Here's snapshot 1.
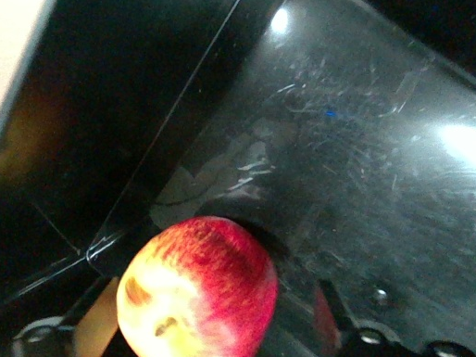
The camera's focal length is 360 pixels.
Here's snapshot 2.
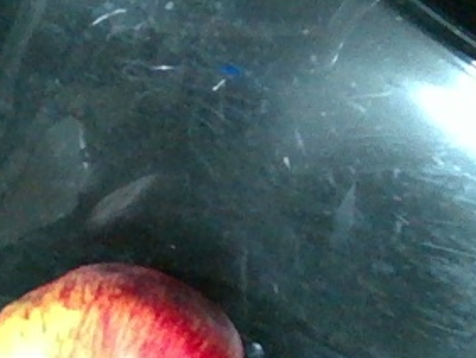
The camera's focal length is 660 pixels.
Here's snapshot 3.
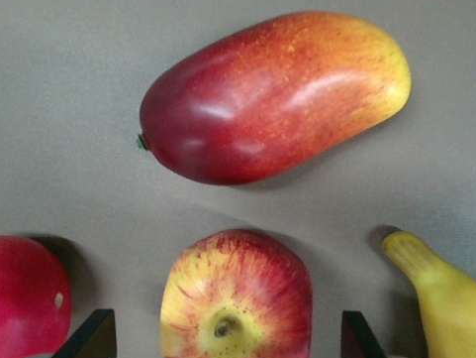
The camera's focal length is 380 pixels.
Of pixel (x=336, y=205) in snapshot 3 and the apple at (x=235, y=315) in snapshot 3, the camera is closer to the apple at (x=235, y=315) in snapshot 3.
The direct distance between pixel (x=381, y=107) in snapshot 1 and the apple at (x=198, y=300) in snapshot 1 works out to 4.8 in.
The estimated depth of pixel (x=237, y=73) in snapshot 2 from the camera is 7.4 in.
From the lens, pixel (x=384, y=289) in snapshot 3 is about 7.9 in away.
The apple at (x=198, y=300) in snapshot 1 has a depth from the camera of 5.4 in.
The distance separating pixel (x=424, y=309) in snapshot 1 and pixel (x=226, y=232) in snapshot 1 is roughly 4.4 in.
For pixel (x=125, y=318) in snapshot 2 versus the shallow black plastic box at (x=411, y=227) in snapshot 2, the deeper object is the shallow black plastic box at (x=411, y=227) in snapshot 2.
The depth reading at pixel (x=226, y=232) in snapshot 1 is 6.4 in.
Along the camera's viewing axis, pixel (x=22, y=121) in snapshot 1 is 4.7 in out.
